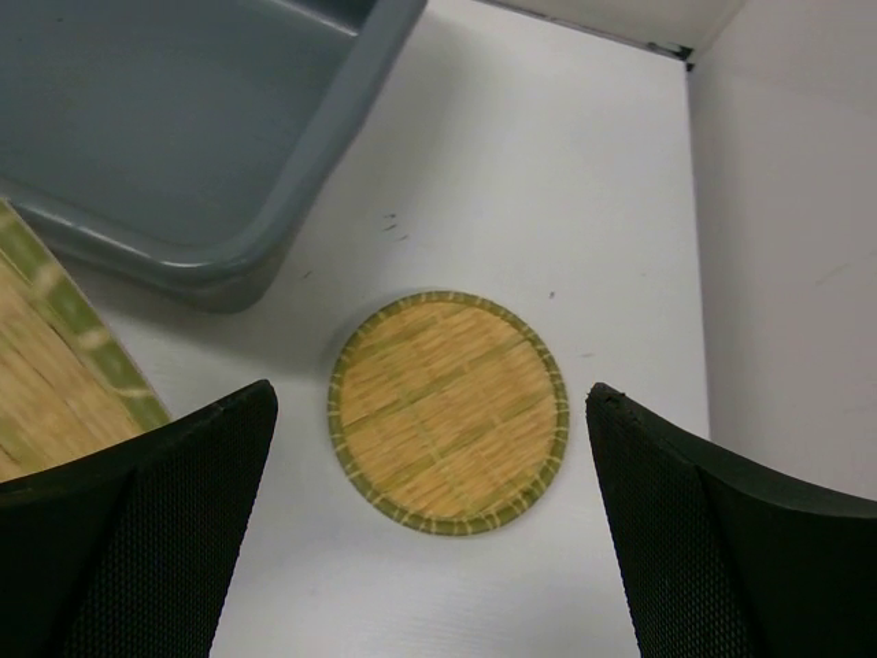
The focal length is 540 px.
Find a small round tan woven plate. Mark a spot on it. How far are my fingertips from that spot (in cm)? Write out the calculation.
Where the fingertips would meet: at (429, 394), depth ~ 14.9 cm
Small round tan woven plate: at (448, 410), depth ~ 39.6 cm
Forward = object depth - fingertip depth = 39.6 - 14.9 = 24.7 cm
Right of the fingertips ~ 0.4 cm
Down from the fingertips ~ 4.4 cm
Straight-line distance = sqrt(forward**2 + right**2 + down**2) = sqrt(24.7**2 + 0.4**2 + 4.4**2) = 25.1 cm
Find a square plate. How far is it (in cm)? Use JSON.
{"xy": [62, 370], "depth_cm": 15.9}
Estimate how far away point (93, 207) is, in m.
0.39
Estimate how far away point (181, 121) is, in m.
0.44
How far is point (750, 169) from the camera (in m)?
0.51
